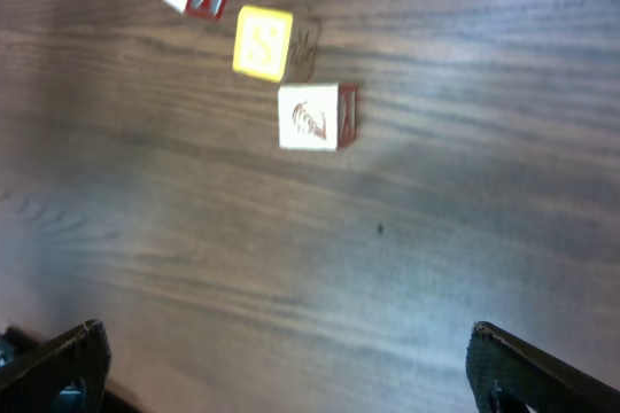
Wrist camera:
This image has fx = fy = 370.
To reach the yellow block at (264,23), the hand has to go left.
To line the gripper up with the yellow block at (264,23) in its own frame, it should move 11 mm to the left and 76 mm up.
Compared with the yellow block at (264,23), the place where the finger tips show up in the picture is lower.
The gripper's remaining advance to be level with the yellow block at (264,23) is 123 mm.
